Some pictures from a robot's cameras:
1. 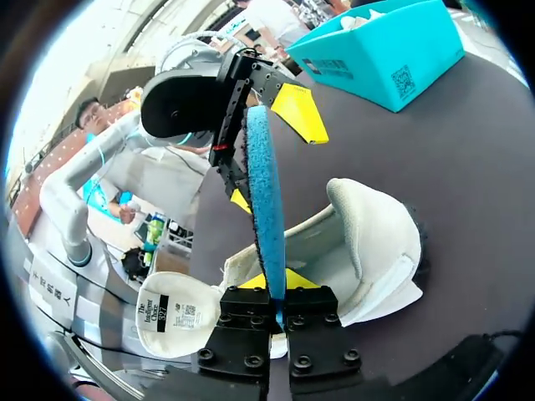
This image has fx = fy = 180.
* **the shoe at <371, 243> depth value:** 7.0 cm
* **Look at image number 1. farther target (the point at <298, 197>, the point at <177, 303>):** The point at <298, 197>
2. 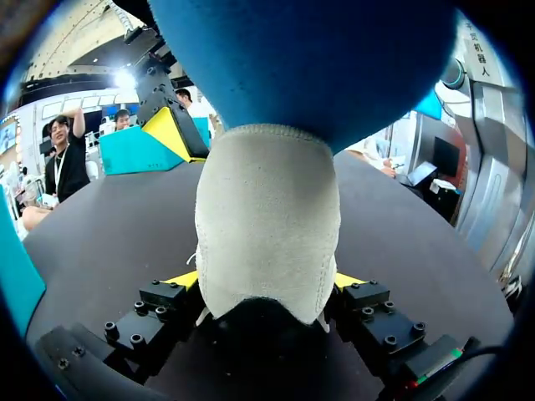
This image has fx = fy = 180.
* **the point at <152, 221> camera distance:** 21.5 cm
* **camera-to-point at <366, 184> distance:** 36.1 cm
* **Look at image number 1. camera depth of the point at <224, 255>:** 36.3 cm
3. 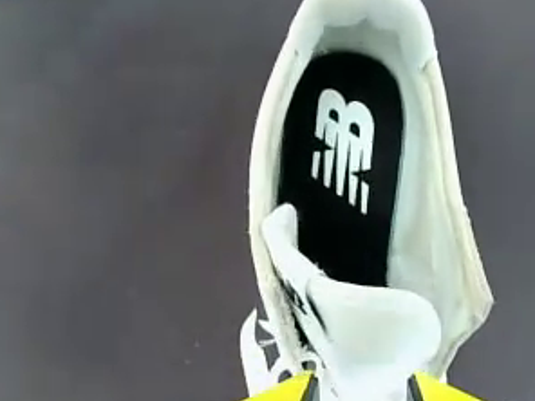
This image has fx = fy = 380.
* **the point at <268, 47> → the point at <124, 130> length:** 10.8 cm
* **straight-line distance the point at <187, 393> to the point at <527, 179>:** 26.6 cm
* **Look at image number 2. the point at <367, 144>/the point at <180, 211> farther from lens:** The point at <367, 144>
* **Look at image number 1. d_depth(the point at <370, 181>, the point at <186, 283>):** 8.5 cm
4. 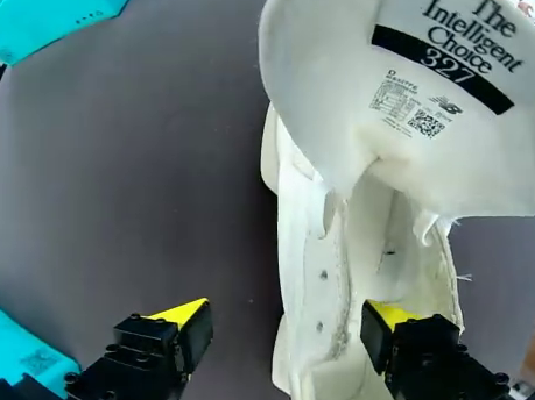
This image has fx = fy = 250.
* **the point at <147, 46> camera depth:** 19.4 cm
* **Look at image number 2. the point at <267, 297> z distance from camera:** 5.5 cm
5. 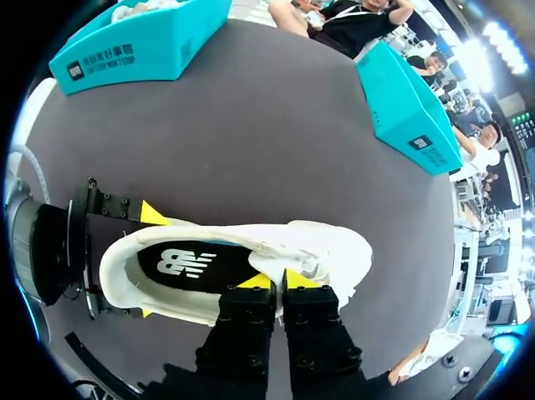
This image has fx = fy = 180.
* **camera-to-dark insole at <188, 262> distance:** 14.8 cm
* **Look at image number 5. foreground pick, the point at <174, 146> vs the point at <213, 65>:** The point at <174, 146>
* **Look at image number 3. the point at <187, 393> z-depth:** 23.0 cm
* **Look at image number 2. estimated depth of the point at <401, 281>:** 12.7 cm
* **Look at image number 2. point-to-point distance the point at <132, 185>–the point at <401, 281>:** 51.2 cm
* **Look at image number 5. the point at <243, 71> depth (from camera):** 24.4 cm
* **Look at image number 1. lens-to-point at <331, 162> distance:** 25.5 cm
